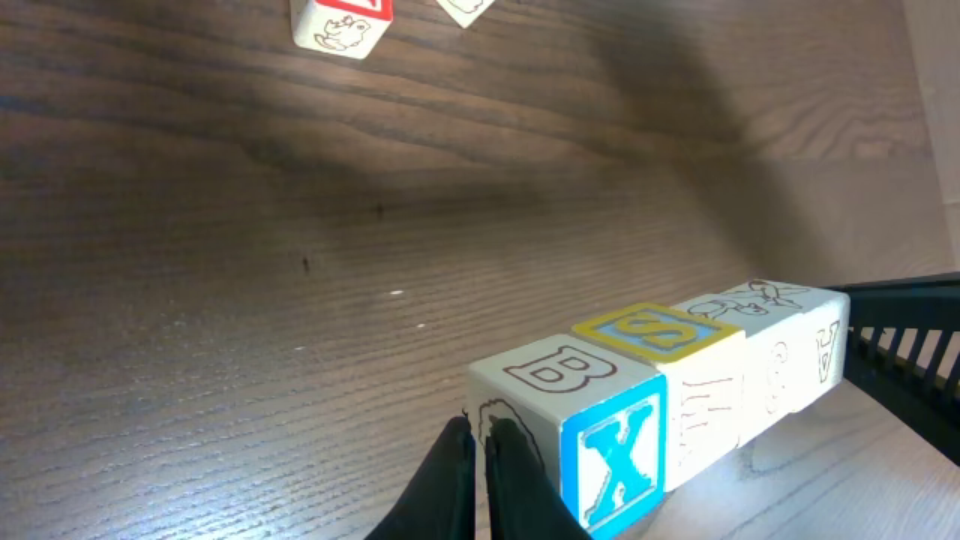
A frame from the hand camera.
How big is the gap between the gripper tips and the block at pixel [581, 396] (centimeters)? No need to be exact.
Answer: 2 centimeters
